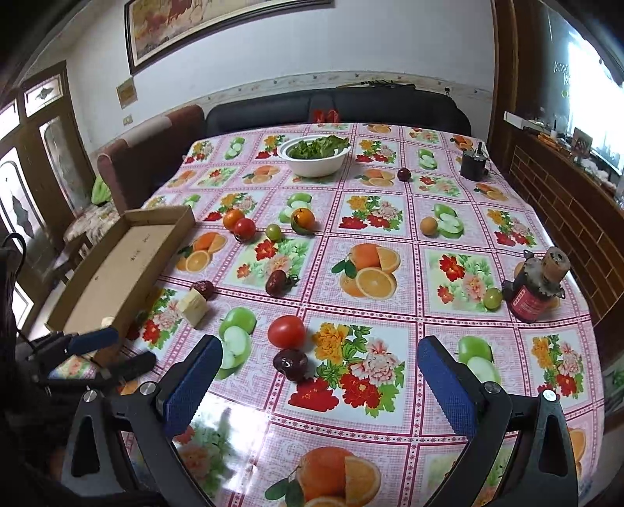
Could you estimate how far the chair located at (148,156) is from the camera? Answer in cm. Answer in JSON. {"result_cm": 113.0}
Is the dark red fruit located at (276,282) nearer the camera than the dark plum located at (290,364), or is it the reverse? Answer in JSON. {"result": "dark plum"}
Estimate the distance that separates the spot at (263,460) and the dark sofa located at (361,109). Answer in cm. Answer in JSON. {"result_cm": 160.2}
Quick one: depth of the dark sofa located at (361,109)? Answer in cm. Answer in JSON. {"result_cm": 122.9}
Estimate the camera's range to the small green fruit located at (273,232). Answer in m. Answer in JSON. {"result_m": 0.326}
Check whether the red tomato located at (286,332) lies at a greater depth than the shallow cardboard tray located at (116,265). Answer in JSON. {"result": false}
